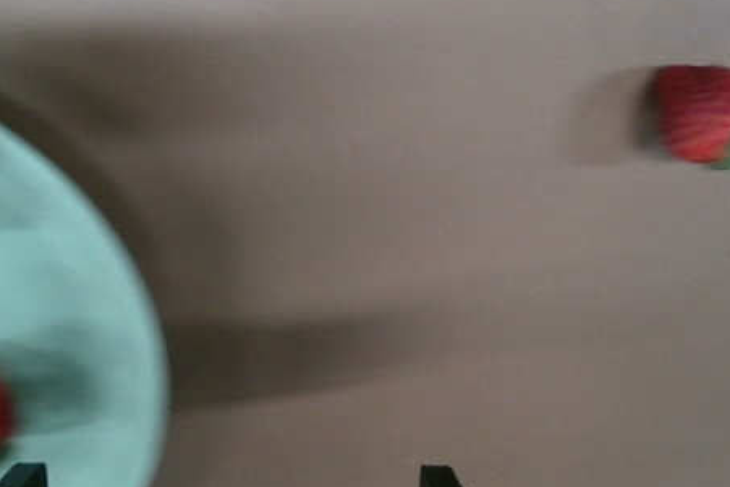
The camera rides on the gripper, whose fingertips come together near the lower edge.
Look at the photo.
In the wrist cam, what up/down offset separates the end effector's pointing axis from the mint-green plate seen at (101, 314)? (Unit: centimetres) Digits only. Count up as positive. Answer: 3.8
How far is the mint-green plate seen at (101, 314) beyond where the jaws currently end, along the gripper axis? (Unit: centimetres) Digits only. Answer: 2.9
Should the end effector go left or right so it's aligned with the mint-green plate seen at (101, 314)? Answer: left
